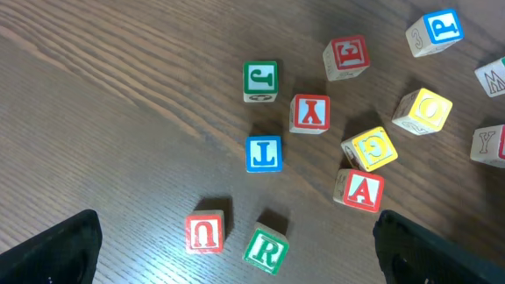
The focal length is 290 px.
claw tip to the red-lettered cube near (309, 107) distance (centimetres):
17
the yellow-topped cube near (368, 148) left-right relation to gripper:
right
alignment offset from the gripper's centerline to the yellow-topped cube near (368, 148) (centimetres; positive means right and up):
11, -5
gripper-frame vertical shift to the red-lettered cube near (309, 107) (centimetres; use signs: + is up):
-2
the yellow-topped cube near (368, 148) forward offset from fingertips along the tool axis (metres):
0.14
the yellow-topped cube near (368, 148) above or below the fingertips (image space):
above
